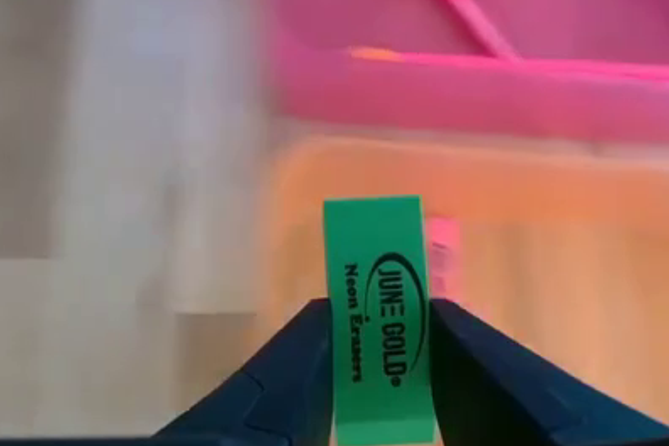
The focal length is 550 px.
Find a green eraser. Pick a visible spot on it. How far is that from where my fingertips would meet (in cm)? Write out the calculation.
Where the fingertips would meet: at (388, 323), depth ≈ 10.9 cm
Green eraser: at (375, 250), depth ≈ 10.2 cm
Ahead = object depth − fingertip depth = 10.2 − 10.9 = -0.7 cm
Right of the fingertips ≈ -0.3 cm
Down from the fingertips ≈ -1.5 cm
Total distance = √(ahead² + right² + down²) = √((-0.7)² + (-0.3)² + (-1.5)²) = 1.7 cm
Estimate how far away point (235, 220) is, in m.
0.216
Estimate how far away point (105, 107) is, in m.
0.214
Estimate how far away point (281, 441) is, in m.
0.056
